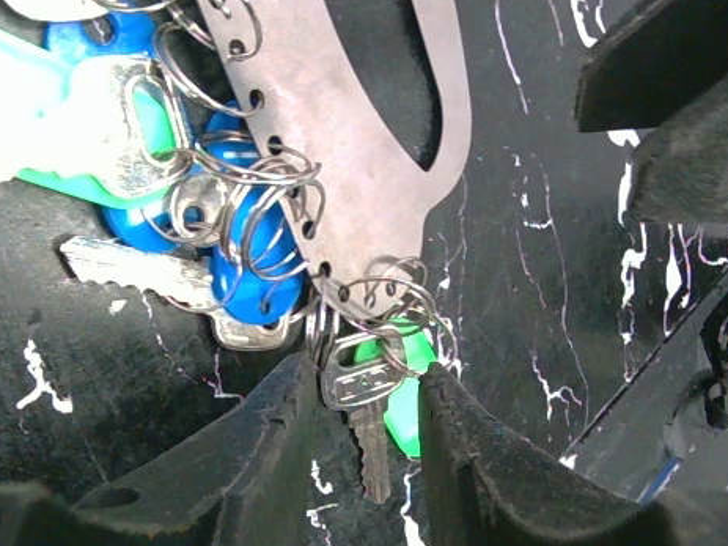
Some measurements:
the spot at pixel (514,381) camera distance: 230 mm
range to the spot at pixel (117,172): 123 mm
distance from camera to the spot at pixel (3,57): 112 mm
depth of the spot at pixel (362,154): 165 mm
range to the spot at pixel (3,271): 120 mm
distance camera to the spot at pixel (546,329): 240 mm
